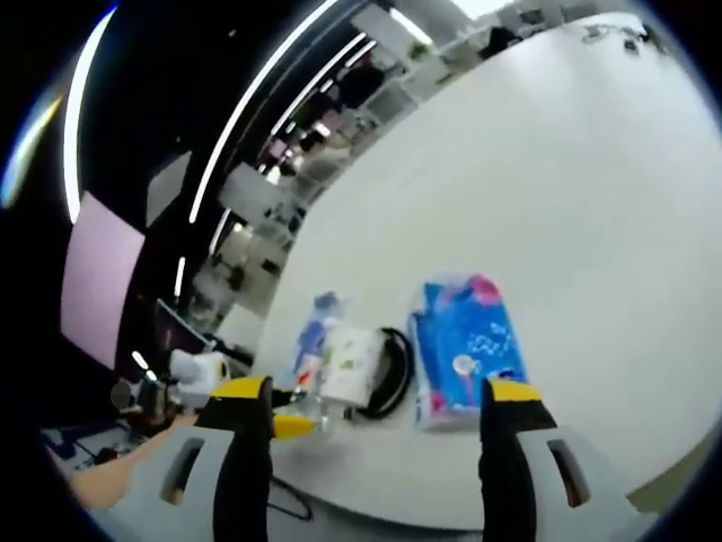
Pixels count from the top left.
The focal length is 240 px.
point (228, 293) camera distance: 4.706 m
Euclidean point (494, 390)–point (262, 103): 5.573 m
point (437, 433) depth (from camera): 0.180 m
which nearer point (449, 131) or point (213, 174): point (449, 131)
camera depth of point (399, 338): 0.274 m
Distance (point (449, 131), point (213, 174)): 5.481 m
far object point (494, 390) vs point (262, 103): point (262, 103)
